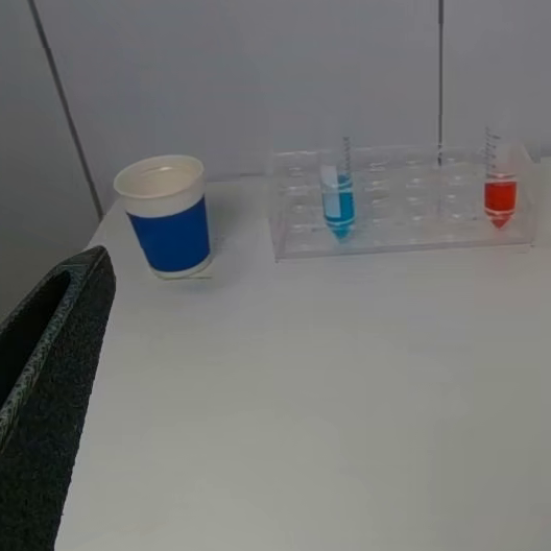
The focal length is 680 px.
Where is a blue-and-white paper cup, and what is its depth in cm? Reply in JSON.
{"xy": [165, 215], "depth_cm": 57.5}
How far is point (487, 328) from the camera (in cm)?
53.0
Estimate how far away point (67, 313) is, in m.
0.099
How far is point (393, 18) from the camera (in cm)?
66.8
